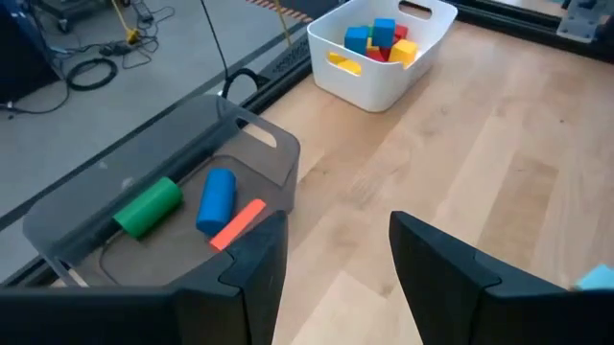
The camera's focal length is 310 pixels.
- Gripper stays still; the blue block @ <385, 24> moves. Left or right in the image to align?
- left
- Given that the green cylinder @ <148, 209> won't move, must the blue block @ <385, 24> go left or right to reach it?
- left
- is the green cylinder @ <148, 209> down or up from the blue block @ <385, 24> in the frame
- down
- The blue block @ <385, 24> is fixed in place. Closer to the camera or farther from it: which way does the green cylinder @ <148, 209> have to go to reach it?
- farther
